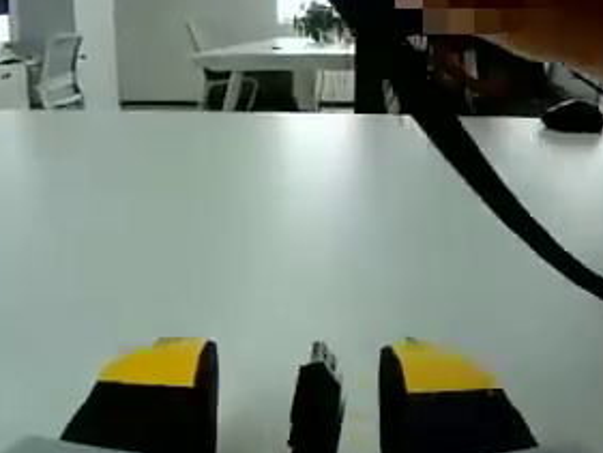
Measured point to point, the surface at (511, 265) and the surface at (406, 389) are 16.4 cm apart.
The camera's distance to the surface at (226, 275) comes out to 23.0 cm.
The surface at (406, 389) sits 9.3 cm from the camera.
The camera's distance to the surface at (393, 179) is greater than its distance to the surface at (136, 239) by 9.3 cm.
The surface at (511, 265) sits 22.9 cm from the camera.
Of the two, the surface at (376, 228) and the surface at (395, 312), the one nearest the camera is the surface at (395, 312).
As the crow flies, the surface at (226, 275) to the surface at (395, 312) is 8.7 cm.
